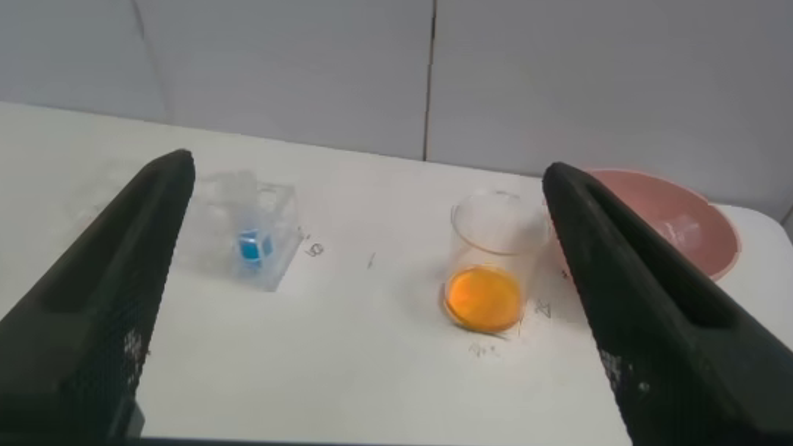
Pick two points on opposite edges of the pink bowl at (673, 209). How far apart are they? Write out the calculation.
Physical size ≈ 12.4 cm
Edge pixels: (631, 172), (735, 262)
Size in the image = √((735 − 631)² + (262 − 172)²) = 138 px
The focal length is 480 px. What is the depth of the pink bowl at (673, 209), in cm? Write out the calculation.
Distance = focal length × physical size ÷ size in the image = 480 × 12.4 ÷ 138 = 43.1 cm
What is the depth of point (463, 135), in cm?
59.6
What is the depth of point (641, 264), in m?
0.088
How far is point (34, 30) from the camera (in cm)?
72.8
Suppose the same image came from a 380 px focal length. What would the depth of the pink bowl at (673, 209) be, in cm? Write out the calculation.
Distance = focal length × physical size ÷ size in the image = 380 × 12.4 ÷ 138 = 34.1 cm
